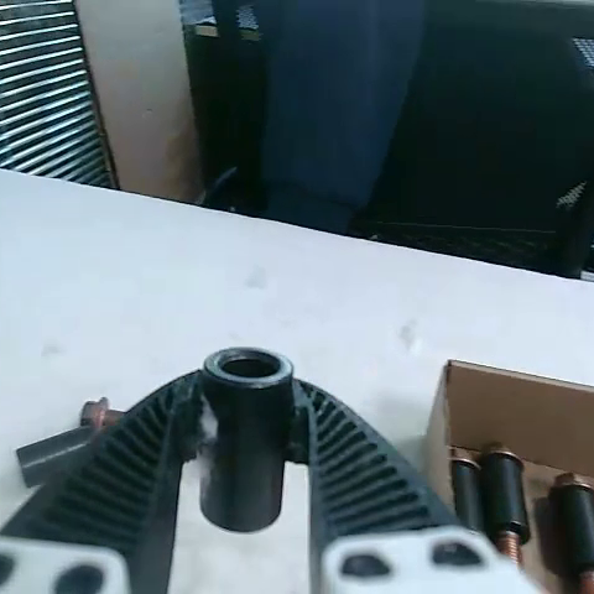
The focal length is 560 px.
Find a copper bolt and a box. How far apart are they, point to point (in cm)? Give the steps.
Copper bolt: pixel (98, 415), depth ≈ 26.6 cm
Box: pixel (589, 432), depth ≈ 25.6 cm
Offset in the image plane ≈ 22.7 cm
Depth offset = 26.6 - 25.6 = 1.0 cm
Total distance = √(offset in the image plane² + depth offset²) = √(22.7² + 1.0²) = 22.7 cm
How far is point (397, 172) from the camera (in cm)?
58.1
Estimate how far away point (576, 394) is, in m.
0.248
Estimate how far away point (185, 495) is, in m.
0.246
